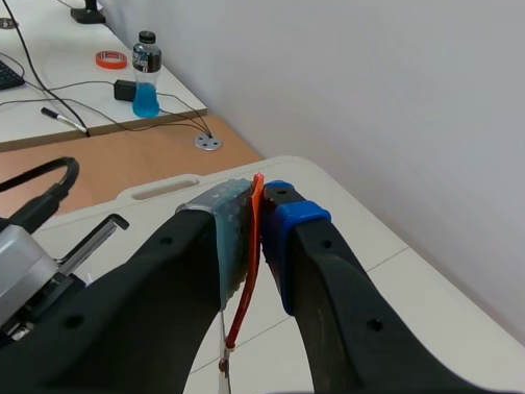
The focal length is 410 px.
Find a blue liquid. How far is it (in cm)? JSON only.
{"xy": [147, 106], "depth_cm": 109.0}
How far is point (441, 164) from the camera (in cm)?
70.0
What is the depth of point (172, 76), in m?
1.298
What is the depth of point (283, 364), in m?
0.453
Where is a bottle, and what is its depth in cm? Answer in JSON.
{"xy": [147, 56], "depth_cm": 99.1}
